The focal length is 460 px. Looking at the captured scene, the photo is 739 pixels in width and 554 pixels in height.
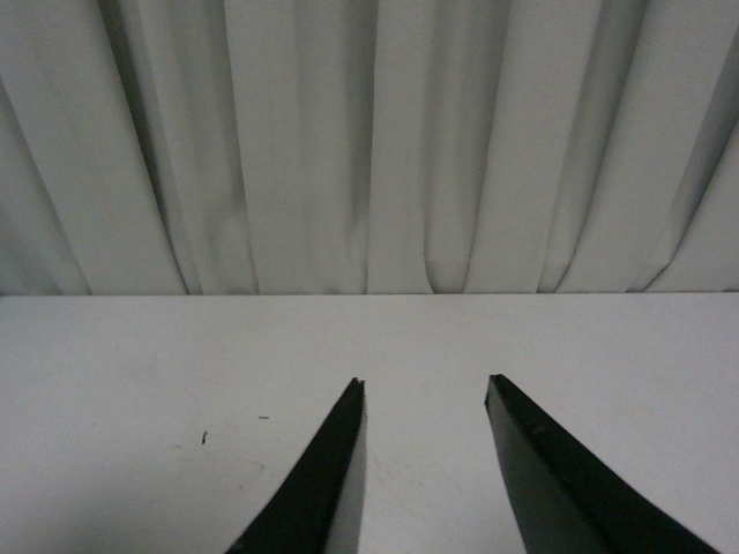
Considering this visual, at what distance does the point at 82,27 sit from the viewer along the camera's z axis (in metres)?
0.43

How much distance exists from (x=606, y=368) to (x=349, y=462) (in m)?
0.50

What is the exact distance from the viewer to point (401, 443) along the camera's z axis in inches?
16.21

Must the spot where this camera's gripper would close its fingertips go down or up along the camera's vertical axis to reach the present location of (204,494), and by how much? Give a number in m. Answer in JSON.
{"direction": "down", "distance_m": 0.150}

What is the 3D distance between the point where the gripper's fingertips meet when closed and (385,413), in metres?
0.36

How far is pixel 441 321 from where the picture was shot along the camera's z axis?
1.890 ft

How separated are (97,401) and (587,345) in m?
0.54

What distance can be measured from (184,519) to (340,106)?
40.1 cm

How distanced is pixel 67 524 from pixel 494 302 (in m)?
0.50

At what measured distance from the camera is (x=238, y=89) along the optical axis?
45.5cm

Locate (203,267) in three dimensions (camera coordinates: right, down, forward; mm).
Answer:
(-219, -20, 606)

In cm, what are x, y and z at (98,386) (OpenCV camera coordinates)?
(-28.9, 11.1, 48.7)

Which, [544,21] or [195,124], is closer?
[544,21]

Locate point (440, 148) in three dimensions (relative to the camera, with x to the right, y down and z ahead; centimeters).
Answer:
(7.8, -14.8, 50.5)

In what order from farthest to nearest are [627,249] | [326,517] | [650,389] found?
[627,249]
[650,389]
[326,517]

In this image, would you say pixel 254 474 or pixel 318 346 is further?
pixel 318 346

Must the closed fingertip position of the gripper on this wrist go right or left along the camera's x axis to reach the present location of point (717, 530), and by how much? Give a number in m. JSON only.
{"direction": "right", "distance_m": 0.251}

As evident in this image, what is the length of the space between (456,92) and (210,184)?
11.71 inches

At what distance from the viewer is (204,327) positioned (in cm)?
57.4

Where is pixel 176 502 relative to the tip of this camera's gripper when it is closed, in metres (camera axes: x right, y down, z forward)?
(-0.163, 0.154, 0.264)

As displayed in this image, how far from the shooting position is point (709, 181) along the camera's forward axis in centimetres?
51.9

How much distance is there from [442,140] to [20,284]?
1.995 feet

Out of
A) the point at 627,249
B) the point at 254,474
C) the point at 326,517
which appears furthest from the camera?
the point at 627,249

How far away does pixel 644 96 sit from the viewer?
44.7 centimetres

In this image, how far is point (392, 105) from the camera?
456 millimetres

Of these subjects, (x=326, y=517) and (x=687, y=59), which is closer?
(x=326, y=517)

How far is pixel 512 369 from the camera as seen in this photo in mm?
498
